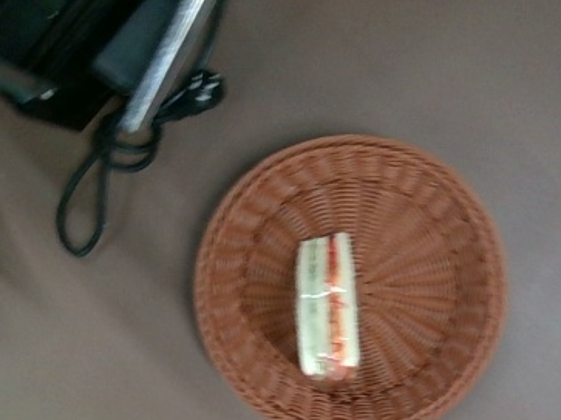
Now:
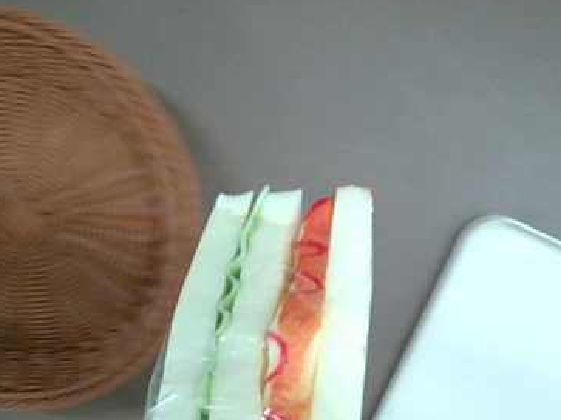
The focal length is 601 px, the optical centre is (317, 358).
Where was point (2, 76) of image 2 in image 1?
[393, 189]
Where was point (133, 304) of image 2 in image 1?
[392, 385]
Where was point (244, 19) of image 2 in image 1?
out of view
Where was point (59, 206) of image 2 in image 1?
[381, 294]
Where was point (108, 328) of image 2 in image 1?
[364, 392]
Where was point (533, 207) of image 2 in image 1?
out of view
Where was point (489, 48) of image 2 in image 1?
out of view
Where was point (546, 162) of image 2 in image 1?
out of view
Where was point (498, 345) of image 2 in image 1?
out of view
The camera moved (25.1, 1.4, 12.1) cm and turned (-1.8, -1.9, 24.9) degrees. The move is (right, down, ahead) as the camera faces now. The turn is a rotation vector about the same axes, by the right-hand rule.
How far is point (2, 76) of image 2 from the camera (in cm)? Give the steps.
In image 1: (393, 189)
Lens distortion: small
With the camera's turn undone = (393, 189) rotated by (1.8, 1.9, -24.9) degrees = (330, 148)
Disparity in x = 330 − 2 = 328 px
Pixels from centre = 330 − 317 = 13 px
Depth = (focal length × move right − pixels from centre × move ahead) ÷ disparity = (601 × 25.1 − 13 × 12.1) ÷ 328 = (15085.1 − 157.3) ÷ 328 = 14927.8 ÷ 328 = 45.5 cm
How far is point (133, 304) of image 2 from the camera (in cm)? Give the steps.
In image 1: (392, 385)
Lens distortion: small
With the camera's turn undone = (392, 385) rotated by (1.8, 1.9, -24.9) degrees = (412, 328)
Disparity in x = 412 − 133 = 279 px
Pixels from centre = 412 − 317 = 95 px
Depth = (focal length × move right − pixels from centre × move ahead) ÷ disparity = (601 × 25.1 − 95 × 12.1) ÷ 279 = (15085.1 − 1149.5) ÷ 279 = 13935.6 ÷ 279 = 49.9 cm
